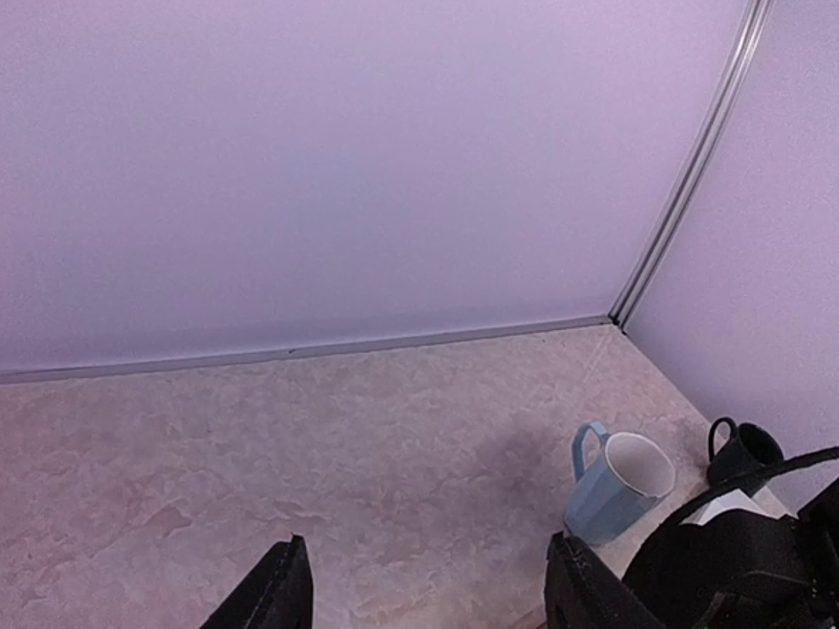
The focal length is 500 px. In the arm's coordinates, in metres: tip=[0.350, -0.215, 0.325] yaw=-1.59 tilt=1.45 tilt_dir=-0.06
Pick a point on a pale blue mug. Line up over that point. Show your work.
Pale blue mug: pixel (620, 482)
Spot straight below the gripper: below the picture
Offset right in the picture ≈ 0.244 m
Offset up in the picture ≈ 0.212 m
Picture right, in the arm's axes = (cos(yaw), sin(yaw)) = (cos(-1.59), sin(-1.59)) = (-0.019, -1.000)
Picture up, in the arm's axes = (-sin(yaw), cos(yaw)) = (1.000, -0.019)
Move = offset right × picture right + offset up × picture up = 0.244 × (-0.019, -1.000) + 0.212 × (1.000, -0.019) = (0.207, -0.248) m
Target = tip + move = (0.350, -0.215) + (0.207, -0.248) = (0.557, -0.463) m
Distance to move = √(0.207² + (-0.248)²) = 0.323 m
Lined up before the move (within 0.02 m)? 0.323 ≥ 0.02, so no
